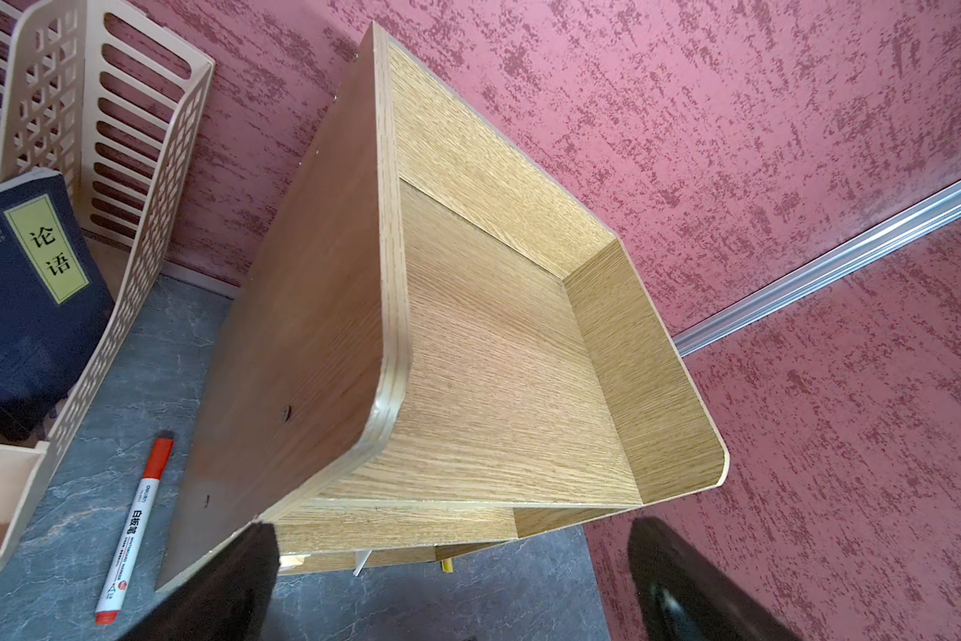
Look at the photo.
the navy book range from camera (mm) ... 295
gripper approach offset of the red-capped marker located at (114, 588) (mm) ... 124
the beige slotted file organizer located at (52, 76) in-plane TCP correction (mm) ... left: 296 and up: 120
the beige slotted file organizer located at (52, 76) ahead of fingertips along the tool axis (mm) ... 260
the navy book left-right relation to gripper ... left
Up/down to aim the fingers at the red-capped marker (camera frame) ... down
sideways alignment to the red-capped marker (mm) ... left: 288
